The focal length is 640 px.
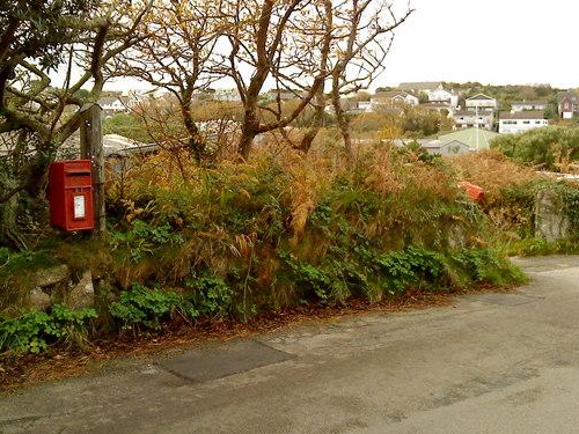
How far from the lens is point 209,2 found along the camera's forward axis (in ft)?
29.9

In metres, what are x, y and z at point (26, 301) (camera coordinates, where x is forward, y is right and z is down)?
(5.74, -2.39, 0.77)

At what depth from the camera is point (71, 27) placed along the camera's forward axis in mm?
5988

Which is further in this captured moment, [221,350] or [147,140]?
[147,140]

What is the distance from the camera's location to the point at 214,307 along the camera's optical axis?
6.80m

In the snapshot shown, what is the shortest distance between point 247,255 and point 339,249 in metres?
1.50

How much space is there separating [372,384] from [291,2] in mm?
5796

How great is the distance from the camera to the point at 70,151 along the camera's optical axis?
7.48 metres

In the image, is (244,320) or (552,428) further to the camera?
(244,320)

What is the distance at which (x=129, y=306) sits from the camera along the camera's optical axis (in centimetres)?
623

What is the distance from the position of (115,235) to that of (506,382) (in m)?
3.97

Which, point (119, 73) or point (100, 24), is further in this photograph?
point (119, 73)

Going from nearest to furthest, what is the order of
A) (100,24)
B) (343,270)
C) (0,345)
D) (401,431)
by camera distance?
(401,431) < (0,345) < (100,24) < (343,270)

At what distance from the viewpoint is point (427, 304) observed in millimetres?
8441

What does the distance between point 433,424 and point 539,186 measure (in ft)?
37.4

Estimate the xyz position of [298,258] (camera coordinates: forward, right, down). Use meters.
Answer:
(7.75, 0.10, 0.50)

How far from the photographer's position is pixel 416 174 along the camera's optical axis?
979 centimetres

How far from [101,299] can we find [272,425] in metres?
2.48

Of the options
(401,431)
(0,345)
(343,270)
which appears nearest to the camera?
(401,431)

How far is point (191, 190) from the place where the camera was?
24.2 feet

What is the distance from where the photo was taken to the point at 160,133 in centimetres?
889

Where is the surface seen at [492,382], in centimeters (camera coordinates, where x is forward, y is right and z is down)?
(555, 171, 140)

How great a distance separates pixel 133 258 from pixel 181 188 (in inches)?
48.6
